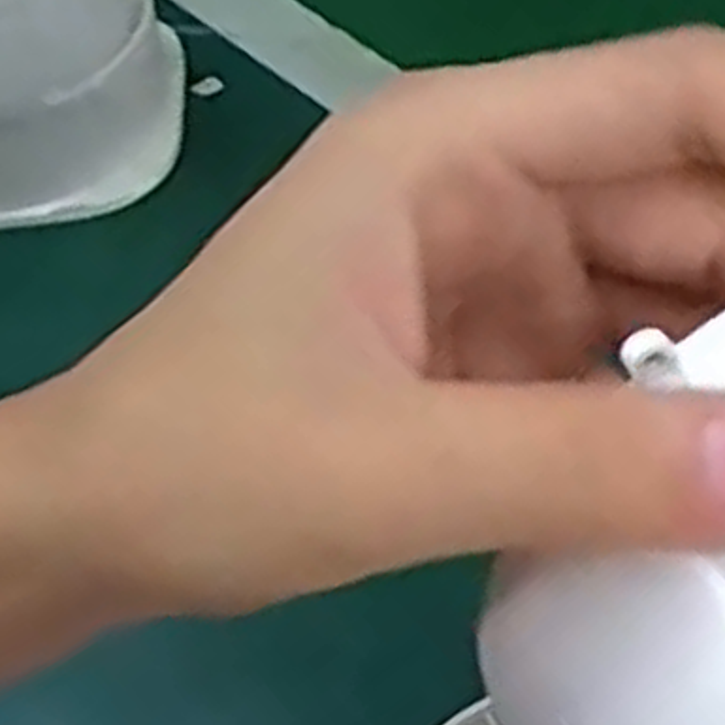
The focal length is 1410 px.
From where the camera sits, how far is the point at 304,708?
1.250ft

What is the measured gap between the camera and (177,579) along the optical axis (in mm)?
201

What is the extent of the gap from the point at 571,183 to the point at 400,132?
0.082ft

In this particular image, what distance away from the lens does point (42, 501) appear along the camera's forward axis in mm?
209

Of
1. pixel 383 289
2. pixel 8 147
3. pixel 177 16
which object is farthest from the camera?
pixel 177 16

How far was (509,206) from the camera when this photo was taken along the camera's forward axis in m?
0.196

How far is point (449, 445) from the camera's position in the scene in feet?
0.586

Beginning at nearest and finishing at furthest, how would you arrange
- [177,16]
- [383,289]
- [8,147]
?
[383,289] → [8,147] → [177,16]

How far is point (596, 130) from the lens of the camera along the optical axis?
188 millimetres

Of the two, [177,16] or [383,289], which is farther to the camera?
[177,16]

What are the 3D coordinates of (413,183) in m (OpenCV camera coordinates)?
(0.007, -0.024, 0.190)

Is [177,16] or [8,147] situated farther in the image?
[177,16]

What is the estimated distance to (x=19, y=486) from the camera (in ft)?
0.704

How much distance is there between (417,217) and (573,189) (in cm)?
2.3

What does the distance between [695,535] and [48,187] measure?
42.6 cm

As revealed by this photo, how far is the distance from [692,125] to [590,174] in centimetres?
1.5

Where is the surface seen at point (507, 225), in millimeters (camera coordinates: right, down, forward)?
(20, -19, 198)

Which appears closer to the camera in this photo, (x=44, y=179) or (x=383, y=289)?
(x=383, y=289)

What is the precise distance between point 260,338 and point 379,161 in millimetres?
30

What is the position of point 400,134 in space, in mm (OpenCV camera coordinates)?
(5, -31, 192)

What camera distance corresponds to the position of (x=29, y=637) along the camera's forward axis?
0.809 feet

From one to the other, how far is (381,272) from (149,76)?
0.386 metres

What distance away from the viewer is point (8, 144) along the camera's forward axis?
0.539 metres
